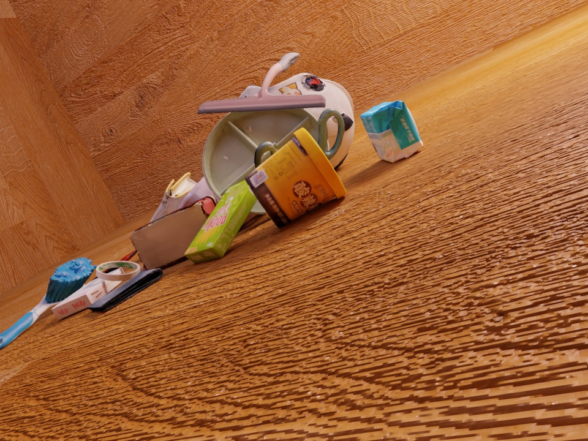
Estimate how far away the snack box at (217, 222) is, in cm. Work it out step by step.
Edge pixels: (247, 183), (194, 263)
True span: about 15.5 cm
Span in the image = sqrt((247 - 194)^2 + (263 - 183)^2) = 96 px
Focal length: about 560 px
Depth = focal length * true span / span in the image = 560 * 15.5 / 96 = 90.4 cm
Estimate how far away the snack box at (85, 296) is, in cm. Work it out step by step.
Edge pixels: (57, 319), (112, 281)
True span: about 13.0 cm
Span in the image = sqrt((112 - 57)^2 + (319 - 281)^2) = 67 px
Depth = focal length * true span / span in the image = 560 * 13.0 / 67 = 108.7 cm
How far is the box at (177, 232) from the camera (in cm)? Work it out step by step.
Edge pixels: (131, 242), (215, 204)
True span: about 16.5 cm
Span in the image = sqrt((215 - 131)^2 + (242 - 204)^2) = 92 px
Depth = focal length * true span / span in the image = 560 * 16.5 / 92 = 100.4 cm
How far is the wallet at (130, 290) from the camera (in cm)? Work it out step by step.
Edge pixels: (92, 310), (160, 268)
True span: about 13.6 cm
Span in the image = sqrt((160 - 92)^2 + (310 - 268)^2) = 80 px
Depth = focal length * true span / span in the image = 560 * 13.6 / 80 = 95.2 cm
